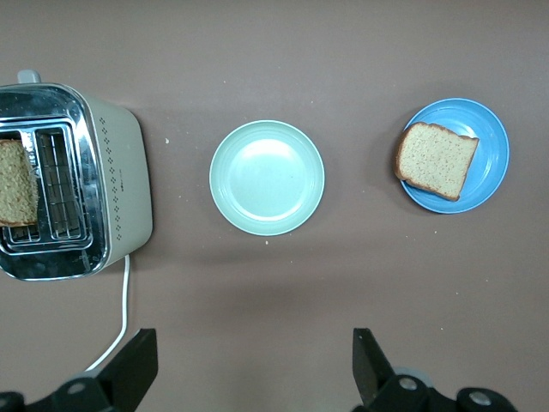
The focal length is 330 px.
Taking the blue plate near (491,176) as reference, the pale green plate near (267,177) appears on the left side in the photo.
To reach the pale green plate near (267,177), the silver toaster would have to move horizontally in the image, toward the right.
